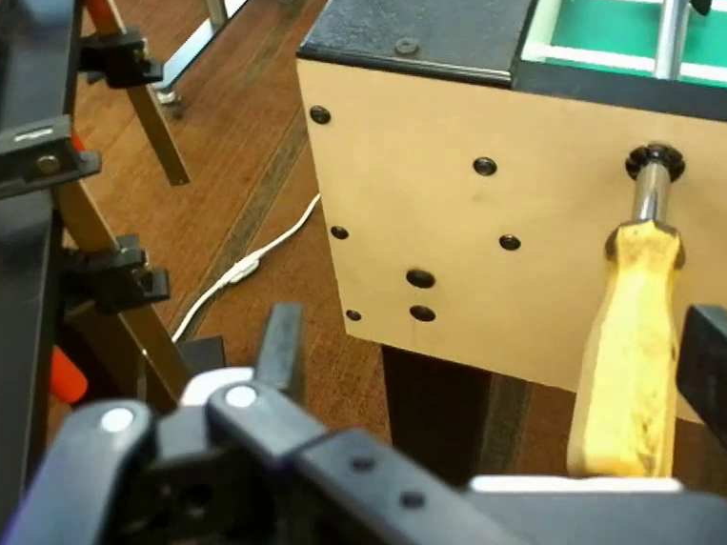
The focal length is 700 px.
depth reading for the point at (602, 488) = 98 mm
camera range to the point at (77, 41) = 459 mm
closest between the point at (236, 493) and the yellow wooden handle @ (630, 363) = the point at (236, 493)
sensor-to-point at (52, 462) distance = 97 mm
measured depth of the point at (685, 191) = 369 mm
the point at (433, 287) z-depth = 520 mm
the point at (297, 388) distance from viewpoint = 137 mm
